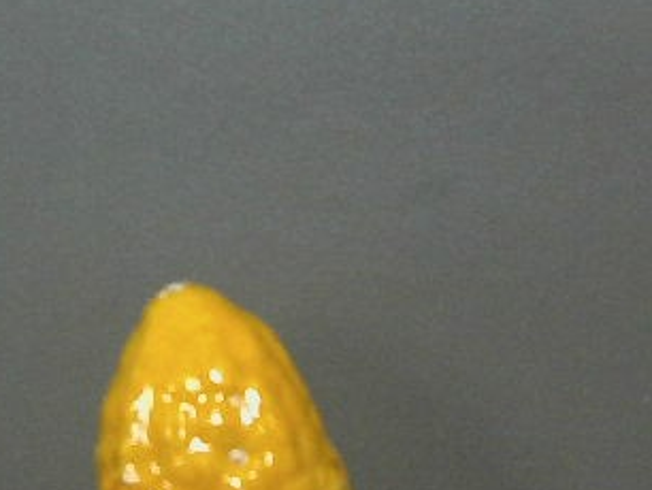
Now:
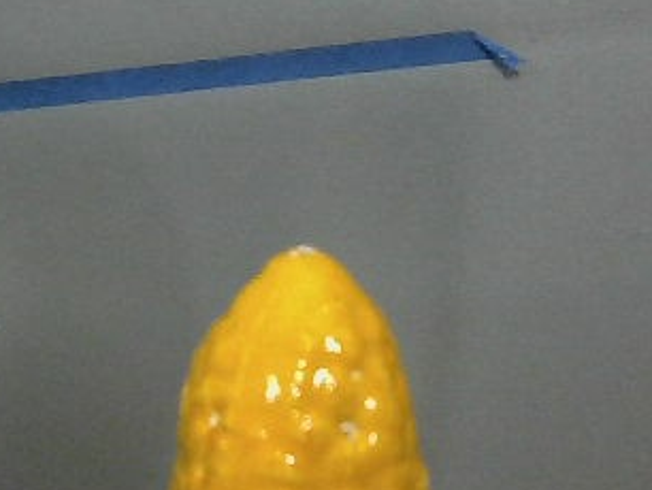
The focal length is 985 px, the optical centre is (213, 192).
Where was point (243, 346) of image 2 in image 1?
moved
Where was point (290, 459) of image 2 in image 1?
moved
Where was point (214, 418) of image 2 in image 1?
moved
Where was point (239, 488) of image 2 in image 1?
moved
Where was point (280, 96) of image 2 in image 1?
out of view
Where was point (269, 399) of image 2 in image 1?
moved
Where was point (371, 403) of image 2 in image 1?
moved
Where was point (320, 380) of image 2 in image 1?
moved
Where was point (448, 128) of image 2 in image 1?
out of view
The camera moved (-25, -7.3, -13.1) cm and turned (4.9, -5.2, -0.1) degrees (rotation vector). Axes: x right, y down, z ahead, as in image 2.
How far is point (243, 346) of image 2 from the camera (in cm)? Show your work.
In image 1: it moved, so can't triangulate
Depth by eye: about 16.0 cm
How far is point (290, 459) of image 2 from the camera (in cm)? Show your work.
In image 1: it moved, so can't triangulate
Depth by eye: about 14.8 cm
